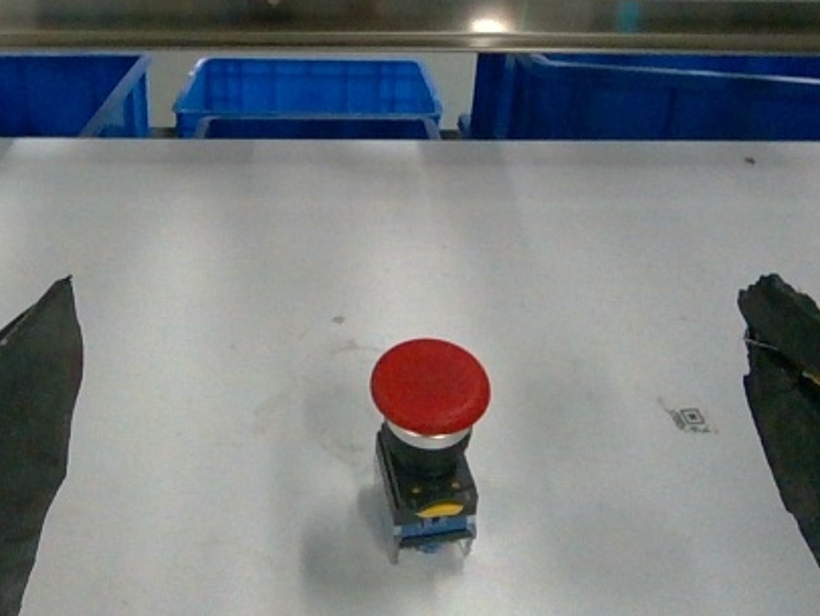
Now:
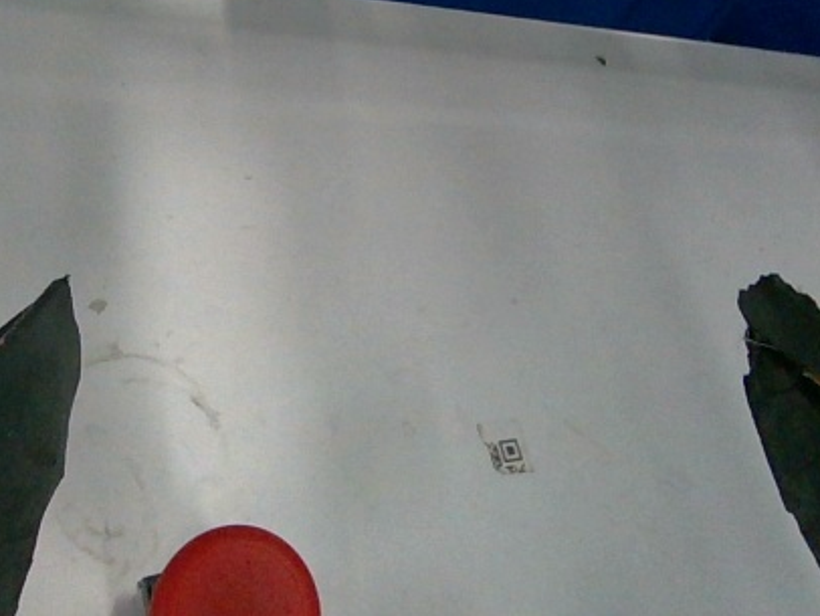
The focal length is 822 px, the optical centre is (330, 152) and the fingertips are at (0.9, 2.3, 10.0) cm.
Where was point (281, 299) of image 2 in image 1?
[478, 317]
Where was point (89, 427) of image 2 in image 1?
[337, 387]
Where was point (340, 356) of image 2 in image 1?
[530, 351]
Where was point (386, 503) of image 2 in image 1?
[577, 445]
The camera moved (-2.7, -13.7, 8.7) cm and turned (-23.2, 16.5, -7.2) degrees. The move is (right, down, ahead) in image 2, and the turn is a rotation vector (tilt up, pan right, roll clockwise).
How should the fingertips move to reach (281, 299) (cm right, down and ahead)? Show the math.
Same point in image 1: (478, 317)
Lens distortion: small
Corrected for the turn = (478, 317) rotated by (23.2, -16.5, 7.2) degrees = (236, -20)
Disparity in y = -20 - 299 = -319 px
Pixels from centre = -20 - 152 = -172 px
Depth = (focal length * move down - pixels from centre * move ahead) / disparity = (822 * (-13.7) - (-172) * 8.7) / (-319) = (-11261.4 - (-1496.4)) / (-319) = -9765 / (-319) = 30.6 cm
Right of the camera = (x - centre x) * depth / focal length = (281 - 330) * 30.6 / 822 = -1.8 cm
Down from the camera = (y - centre y) * depth / focal length = (299 - 152) * 30.6 / 822 = 5.5 cm
Offset = (right, down, depth) - fingertips = (-1.8, 5.5, 30.6) - (0.9, 2.3, 10.0) = (-2.7, 3.2, 20.6) cm
Would the fingertips close on that exact spot? no
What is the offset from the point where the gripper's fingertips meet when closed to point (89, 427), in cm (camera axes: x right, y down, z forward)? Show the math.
Same point in image 1: (337, 387)
Lens distortion: small
Corrected for the turn = (337, 387) rotated by (23.2, -16.5, 7.2) degrees = (86, 32)
Disparity in y = 32 - 427 = -395 px
Pixels from centre = 32 - 152 = -120 px
Depth = (focal length * move down - pixels from centre * move ahead) / disparity = (822 * (-13.7) - (-120) * 8.7) / (-395) = (-11261.4 - (-1044)) / (-395) = -10217.4 / (-395) = 25.9 cm
Right of the camera = (x - centre x) * depth / focal length = (89 - 330) * 25.9 / 822 = -7.6 cm
Down from the camera = (y - centre y) * depth / focal length = (427 - 152) * 25.9 / 822 = 8.7 cm
Offset = (right, down, depth) - fingertips = (-7.6, 8.7, 25.9) - (0.9, 2.3, 10.0) = (-8.5, 6.4, 15.9) cm
Would the fingertips close on that exact spot? no
